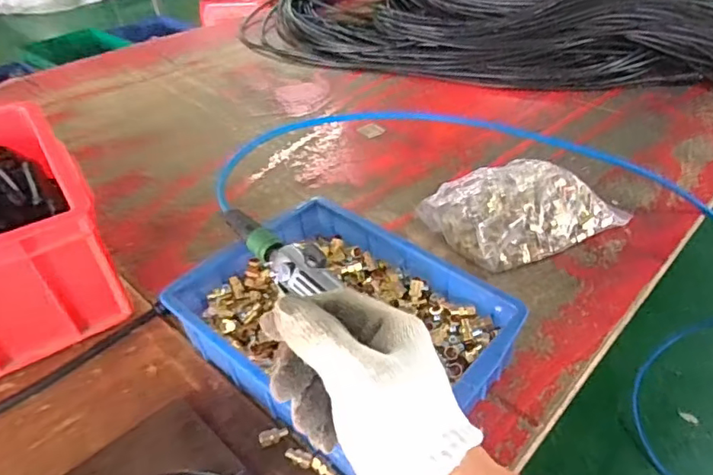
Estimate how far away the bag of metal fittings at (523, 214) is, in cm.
67.4
